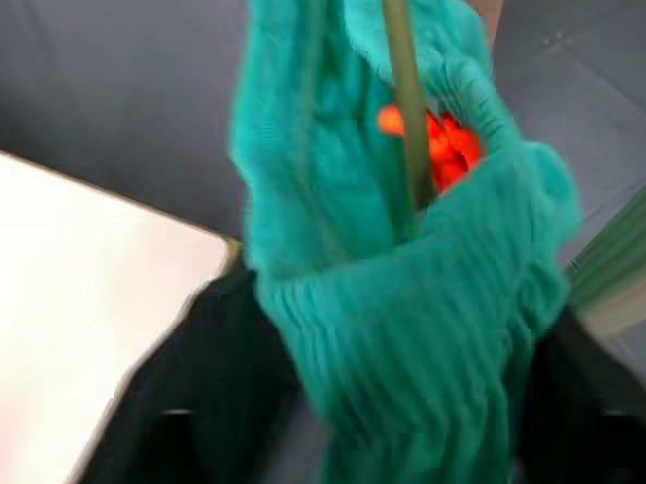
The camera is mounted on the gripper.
Input: Checking: how far is the surface at 380,429 from my camera right now?
Output: About 0.061m.
Input: Checking: how far is the surface at 452,90 from my camera right now?
Output: About 0.089m.
Input: Checking: how far is the surface at 334,297 from my camera right now?
Output: About 0.063m.
Input: Checking: how far is the surface at 402,402 from my camera right now?
Output: About 0.060m.
